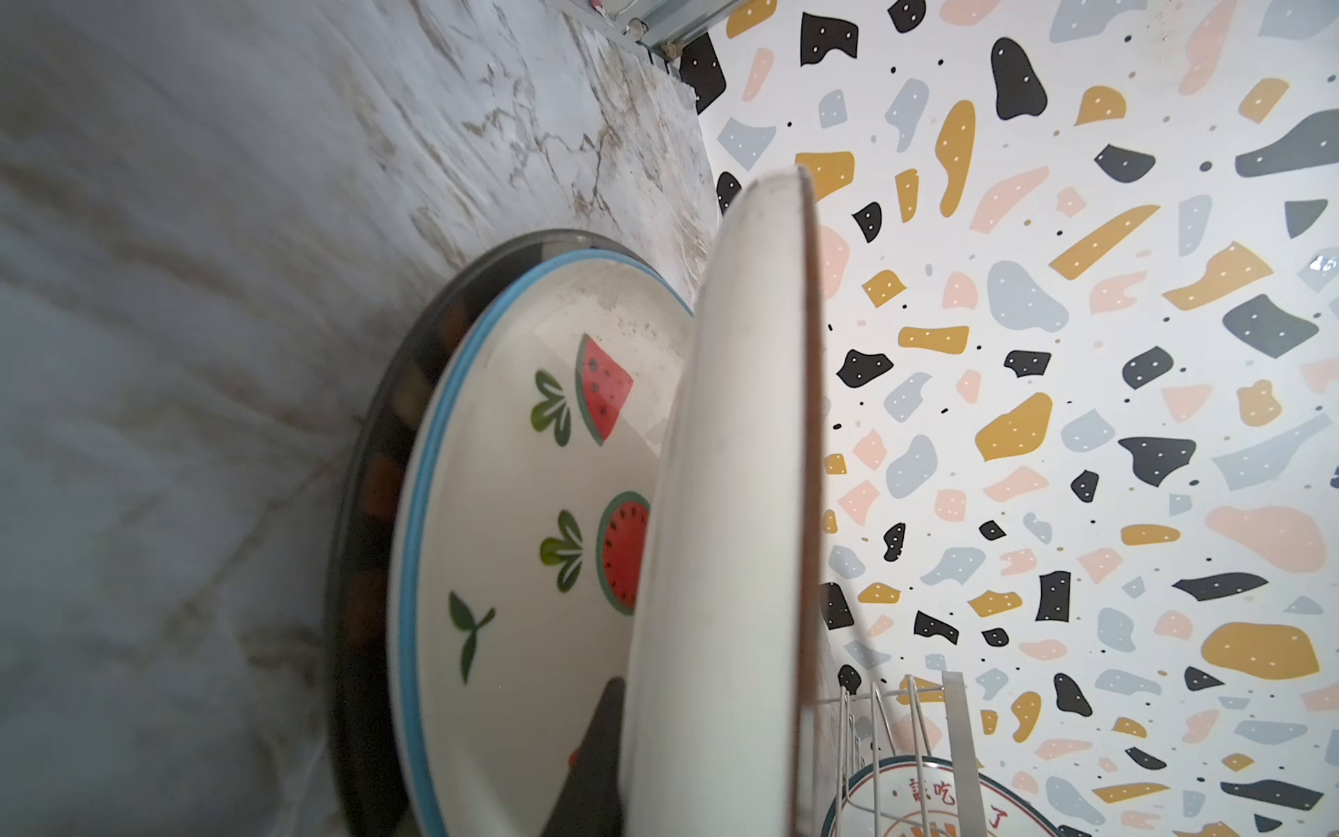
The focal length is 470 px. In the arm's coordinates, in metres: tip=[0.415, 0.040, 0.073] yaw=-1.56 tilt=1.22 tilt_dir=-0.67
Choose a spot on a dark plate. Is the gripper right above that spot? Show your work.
Dark plate: pixel (365, 759)
Where the gripper would land: (453, 694)
Error right in the image ~ -0.036 m
Error up in the image ~ -0.004 m
Image right, in the arm's axes = (cos(yaw), sin(yaw)) = (cos(-1.56), sin(-1.56)) = (0.011, -1.000)
Image up, in the arm's axes = (-sin(yaw), cos(yaw)) = (1.000, 0.011)
Move = error right * image right + error up * image up = -0.036 * (0.011, -1.000) + (-0.004) * (1.000, 0.011) = (-0.004, 0.036) m
Target = tip + move = (0.415, 0.040) + (-0.004, 0.036) = (0.411, 0.076) m
Length of the move = sqrt((-0.004)**2 + 0.036**2) = 0.036 m
Lined up (within 0.02 m)? 0.036 >= 0.02, so no
